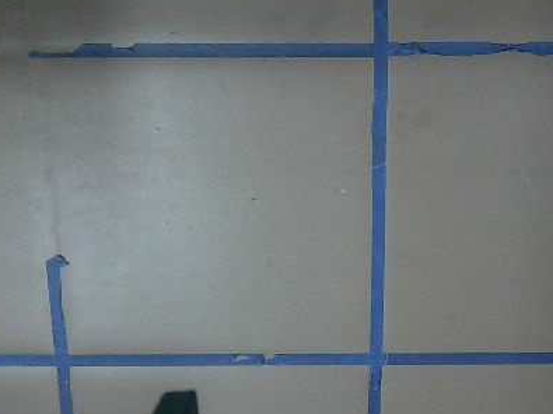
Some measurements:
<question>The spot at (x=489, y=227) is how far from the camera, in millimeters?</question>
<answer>478 millimeters.</answer>
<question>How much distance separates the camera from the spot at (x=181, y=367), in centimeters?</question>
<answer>53.1 centimeters.</answer>
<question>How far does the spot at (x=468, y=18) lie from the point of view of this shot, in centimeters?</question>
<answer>44.0 centimeters.</answer>
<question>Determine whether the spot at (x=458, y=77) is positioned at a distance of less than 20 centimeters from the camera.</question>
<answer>No.</answer>
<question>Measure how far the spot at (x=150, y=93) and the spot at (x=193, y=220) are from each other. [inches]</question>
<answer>3.9 inches.</answer>
